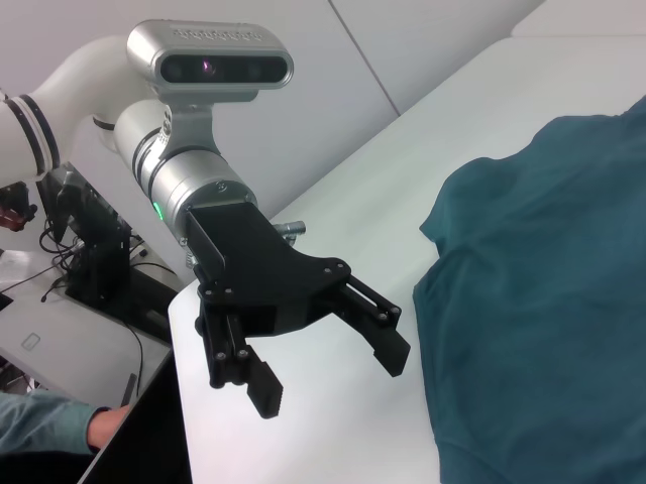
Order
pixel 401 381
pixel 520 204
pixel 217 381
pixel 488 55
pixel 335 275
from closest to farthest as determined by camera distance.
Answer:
pixel 217 381 < pixel 335 275 < pixel 401 381 < pixel 520 204 < pixel 488 55

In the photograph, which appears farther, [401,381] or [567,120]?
[567,120]

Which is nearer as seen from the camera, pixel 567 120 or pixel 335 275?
pixel 335 275

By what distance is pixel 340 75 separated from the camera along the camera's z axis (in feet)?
2.801

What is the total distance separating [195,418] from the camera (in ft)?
1.854

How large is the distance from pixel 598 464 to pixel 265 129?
649 millimetres

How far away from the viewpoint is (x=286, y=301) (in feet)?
1.048

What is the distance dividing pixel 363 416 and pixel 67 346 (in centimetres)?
126.5

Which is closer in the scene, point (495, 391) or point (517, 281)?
point (495, 391)

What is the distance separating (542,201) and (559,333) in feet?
0.479

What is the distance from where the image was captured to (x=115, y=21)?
73.5cm

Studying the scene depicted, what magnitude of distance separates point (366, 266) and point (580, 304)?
23.4 centimetres

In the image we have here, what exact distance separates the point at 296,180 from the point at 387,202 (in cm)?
24.6

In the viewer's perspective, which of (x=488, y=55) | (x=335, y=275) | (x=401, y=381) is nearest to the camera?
(x=335, y=275)

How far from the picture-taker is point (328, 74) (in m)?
0.849

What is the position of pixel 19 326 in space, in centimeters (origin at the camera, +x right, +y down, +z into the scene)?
(-72.8, 19.3, 145.2)

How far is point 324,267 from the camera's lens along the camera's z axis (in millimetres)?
349

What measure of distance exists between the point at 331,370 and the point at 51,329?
1.194 m

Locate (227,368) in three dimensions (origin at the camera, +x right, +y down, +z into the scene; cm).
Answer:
(-4.8, 5.9, 28.8)

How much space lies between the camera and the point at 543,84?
664mm

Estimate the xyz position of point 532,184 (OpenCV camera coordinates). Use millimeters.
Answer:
(174, -52, 526)

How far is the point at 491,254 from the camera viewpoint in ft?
1.585

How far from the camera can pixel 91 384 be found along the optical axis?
60.93 inches
